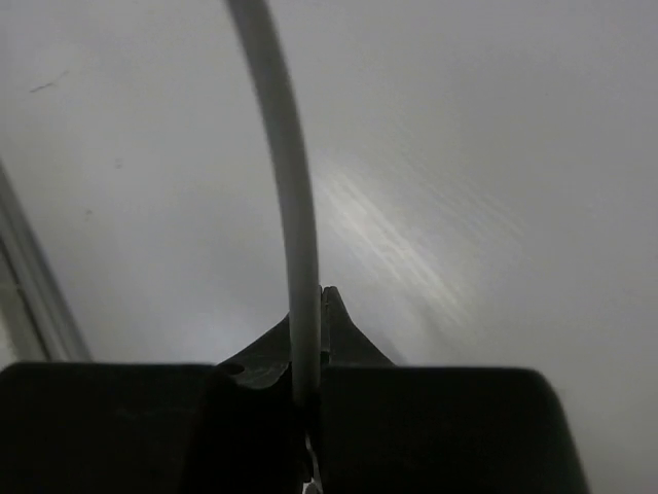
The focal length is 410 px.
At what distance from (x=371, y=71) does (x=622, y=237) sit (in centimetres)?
16.2

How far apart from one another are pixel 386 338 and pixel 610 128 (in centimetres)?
15.1

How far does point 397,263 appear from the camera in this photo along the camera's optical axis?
0.686 feet

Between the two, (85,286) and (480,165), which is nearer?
(480,165)

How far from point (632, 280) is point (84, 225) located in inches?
12.85

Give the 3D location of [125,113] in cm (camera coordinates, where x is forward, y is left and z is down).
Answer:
(29.7, 15.8, -9.7)

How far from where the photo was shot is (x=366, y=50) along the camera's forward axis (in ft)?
0.818

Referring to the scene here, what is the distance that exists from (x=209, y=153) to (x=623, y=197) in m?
0.234

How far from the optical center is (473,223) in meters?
0.203

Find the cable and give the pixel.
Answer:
(283, 154)

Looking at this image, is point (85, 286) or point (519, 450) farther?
point (85, 286)

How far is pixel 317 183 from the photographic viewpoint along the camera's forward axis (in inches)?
9.26

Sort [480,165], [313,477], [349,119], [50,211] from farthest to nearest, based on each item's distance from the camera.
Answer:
[50,211], [349,119], [480,165], [313,477]

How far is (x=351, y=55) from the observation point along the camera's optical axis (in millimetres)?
252

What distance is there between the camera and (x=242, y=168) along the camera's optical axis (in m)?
0.254

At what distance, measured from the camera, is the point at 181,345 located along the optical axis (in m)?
0.233

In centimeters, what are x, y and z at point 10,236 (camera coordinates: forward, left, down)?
(30.1, 24.7, -0.6)

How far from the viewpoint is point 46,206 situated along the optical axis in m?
0.297
